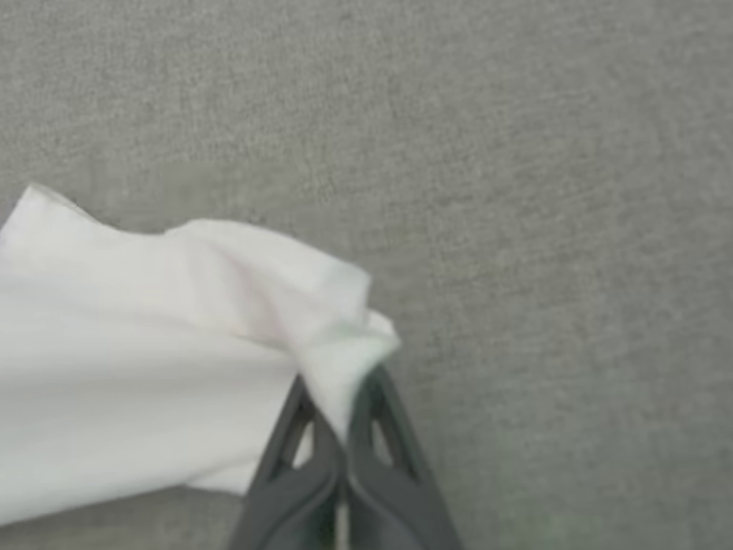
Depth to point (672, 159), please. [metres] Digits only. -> 0.157
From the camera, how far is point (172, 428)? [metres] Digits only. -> 0.122
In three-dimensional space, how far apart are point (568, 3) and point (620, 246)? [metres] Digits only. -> 0.076
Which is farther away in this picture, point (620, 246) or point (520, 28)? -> point (520, 28)
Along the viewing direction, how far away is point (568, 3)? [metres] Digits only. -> 0.187
